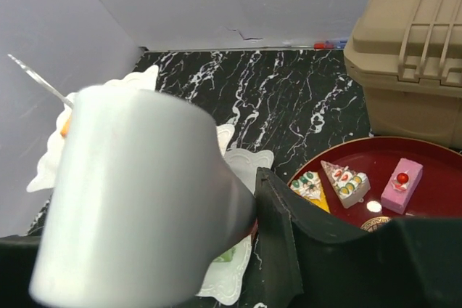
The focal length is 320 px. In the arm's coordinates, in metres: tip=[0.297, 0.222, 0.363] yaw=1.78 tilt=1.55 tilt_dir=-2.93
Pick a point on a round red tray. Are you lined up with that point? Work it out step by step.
Round red tray: pixel (460, 191)
Where the gripper would land, going straight down: (330, 305)
Error right in the image ≈ 0.192 m
Error up in the image ≈ 0.114 m
Image right, in the arm's axes = (cos(yaw), sin(yaw)) = (cos(1.78), sin(1.78)) = (-0.208, 0.978)
Image up, in the arm's axes = (-sin(yaw), cos(yaw)) = (-0.978, -0.208)
Move = error right × image right + error up × image up = 0.192 × (-0.208, 0.978) + 0.114 × (-0.978, -0.208) = (-0.151, 0.164) m
New position = tip + move = (0.297, 0.222) + (-0.151, 0.164) = (0.146, 0.386) m
Distance to move = √((-0.151)² + 0.164²) = 0.223 m
Lined up (within 0.02 m)? 0.223 ≥ 0.02, so no
